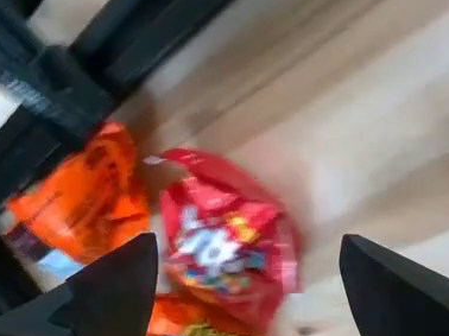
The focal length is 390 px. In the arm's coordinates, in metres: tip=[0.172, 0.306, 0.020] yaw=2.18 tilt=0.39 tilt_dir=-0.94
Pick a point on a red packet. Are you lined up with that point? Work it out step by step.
Red packet: at (228, 243)
Spot straight below the gripper: (257, 248)
Offset right in the image ~ -0.008 m
Offset up in the image ~ 0.002 m
Image right, in the arm's axes = (cos(yaw), sin(yaw)) = (cos(2.18), sin(2.18)) = (-0.572, 0.820)
Image up, in the arm's axes = (-sin(yaw), cos(yaw)) = (-0.820, -0.572)
Move = offset right * image right + offset up * image up = -0.008 * (-0.572, 0.820) + 0.002 * (-0.820, -0.572) = (0.003, -0.008) m
Target = tip + move = (0.172, 0.306) + (0.003, -0.008) = (0.175, 0.298) m
Length of the move = sqrt(0.003**2 + (-0.008)**2) = 0.009 m
Lined up (within 0.02 m)? 0.009 < 0.02, so yes
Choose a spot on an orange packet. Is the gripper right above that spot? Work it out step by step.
Orange packet: at (80, 208)
Spot straight below the gripper: (257, 248)
Offset right in the image ~ -0.057 m
Offset up in the image ~ 0.007 m
Image right, in the arm's axes = (cos(yaw), sin(yaw)) = (cos(2.18), sin(2.18)) = (-0.572, 0.820)
Image up, in the arm's axes = (-sin(yaw), cos(yaw)) = (-0.820, -0.572)
Move = offset right * image right + offset up * image up = -0.057 * (-0.572, 0.820) + 0.007 * (-0.820, -0.572) = (0.027, -0.051) m
Target = tip + move = (0.172, 0.306) + (0.027, -0.051) = (0.199, 0.255) m
Length of the move = sqrt(0.027**2 + (-0.051)**2) = 0.058 m
Lined up (within 0.02 m)? 0.058 >= 0.02, so no
